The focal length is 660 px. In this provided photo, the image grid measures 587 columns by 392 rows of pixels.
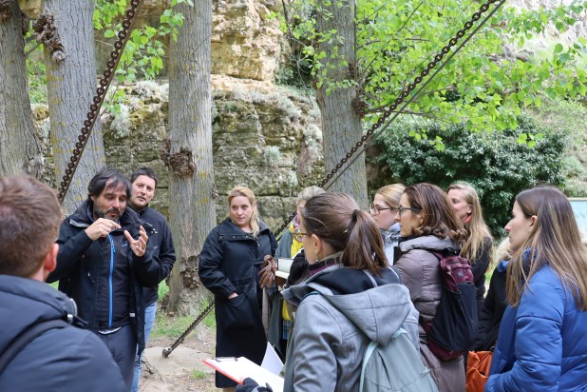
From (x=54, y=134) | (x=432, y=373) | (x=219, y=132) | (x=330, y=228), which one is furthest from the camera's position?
(x=219, y=132)

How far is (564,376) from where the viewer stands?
282cm

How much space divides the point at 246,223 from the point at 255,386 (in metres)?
3.13

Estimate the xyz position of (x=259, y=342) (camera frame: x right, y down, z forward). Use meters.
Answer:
(-0.28, 1.20, 5.41)

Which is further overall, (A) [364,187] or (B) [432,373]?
(A) [364,187]

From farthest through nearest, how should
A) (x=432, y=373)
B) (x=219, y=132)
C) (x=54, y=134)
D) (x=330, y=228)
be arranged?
1. (x=219, y=132)
2. (x=54, y=134)
3. (x=432, y=373)
4. (x=330, y=228)

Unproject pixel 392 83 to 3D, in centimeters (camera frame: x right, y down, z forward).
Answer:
(138, -158, 923)

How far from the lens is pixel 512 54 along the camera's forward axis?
18967 millimetres

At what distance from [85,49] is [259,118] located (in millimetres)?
9289

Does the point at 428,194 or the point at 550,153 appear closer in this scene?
the point at 428,194

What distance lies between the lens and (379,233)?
2.47 metres

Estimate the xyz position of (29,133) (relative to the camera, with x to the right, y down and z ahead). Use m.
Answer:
(-2.50, -0.59, 6.12)

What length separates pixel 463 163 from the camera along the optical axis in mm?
16792

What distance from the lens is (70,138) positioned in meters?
5.87

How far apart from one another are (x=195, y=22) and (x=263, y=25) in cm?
737

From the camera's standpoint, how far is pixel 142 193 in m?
5.41

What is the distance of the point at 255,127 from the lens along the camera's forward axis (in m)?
15.0

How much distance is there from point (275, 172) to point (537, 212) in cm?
1228

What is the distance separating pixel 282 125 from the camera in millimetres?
15349

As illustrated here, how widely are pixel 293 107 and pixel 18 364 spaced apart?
14.3m

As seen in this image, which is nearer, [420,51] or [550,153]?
[420,51]

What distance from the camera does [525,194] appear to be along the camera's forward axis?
3.07 metres

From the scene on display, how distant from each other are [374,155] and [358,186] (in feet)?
30.4
